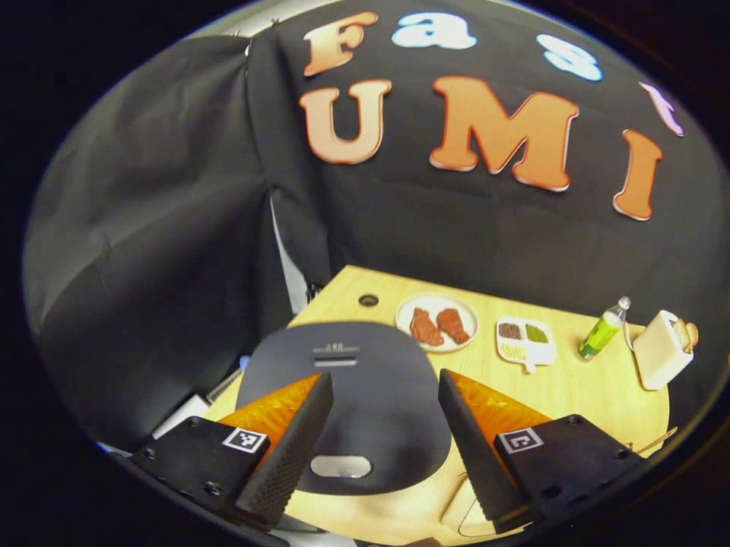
Please estimate how far the white plate at (436,322) lies from the white divided dish at (525,342). Measure in cm. Digits only.
Answer: 22.4
Please estimate how far point (265,296) lies from point (242,239). Measure in cm. Digits only.
Answer: 37.6
Please estimate how far point (196,324) lies from point (191,212). Measure in cm. Digits only.
Answer: 45.6
Please estimate how far point (512,289) lies from point (222,267). Measure in cm. Digits only.
Answer: 100.9
